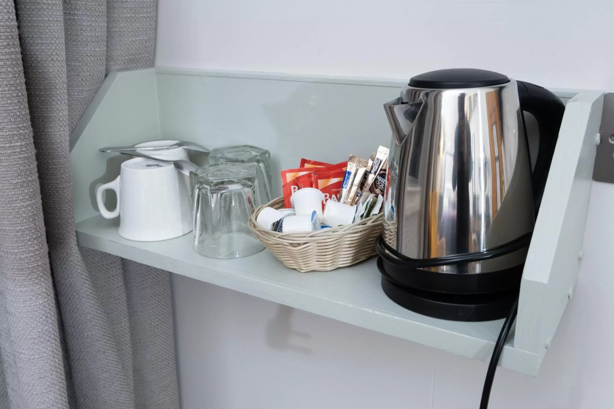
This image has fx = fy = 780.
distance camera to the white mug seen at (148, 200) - 37.4 in.
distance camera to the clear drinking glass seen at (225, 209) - 36.2 in.
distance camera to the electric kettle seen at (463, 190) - 27.5 in.
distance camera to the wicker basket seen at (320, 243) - 31.6 in.
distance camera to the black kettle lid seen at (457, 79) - 27.3 in.
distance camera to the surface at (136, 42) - 42.3 in.
